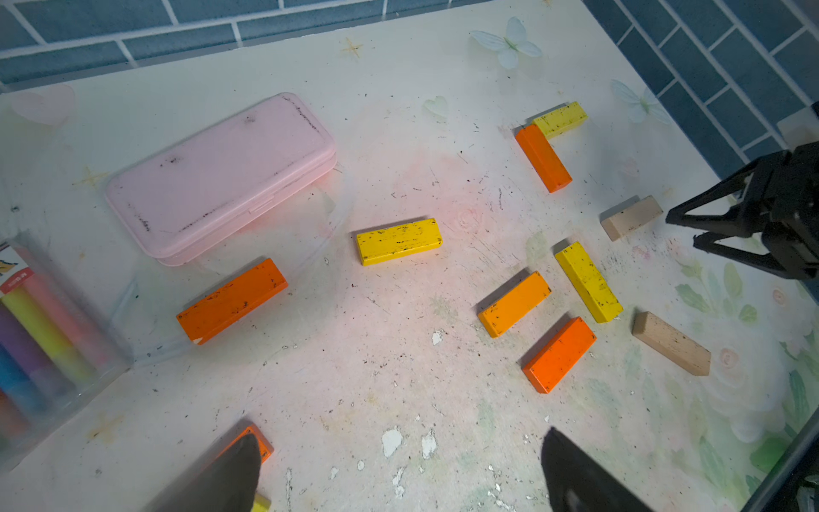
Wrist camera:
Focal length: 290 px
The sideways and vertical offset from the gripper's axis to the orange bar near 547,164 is 0.187m to the right and 0.038m up.
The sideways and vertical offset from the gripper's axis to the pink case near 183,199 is 0.193m to the left and 0.027m up.
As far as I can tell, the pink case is 0.256m from the camera.
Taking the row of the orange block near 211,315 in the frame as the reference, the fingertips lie below it.
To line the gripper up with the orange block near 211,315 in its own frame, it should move 0.164m to the left and 0.056m down.
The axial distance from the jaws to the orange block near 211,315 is 0.145m.
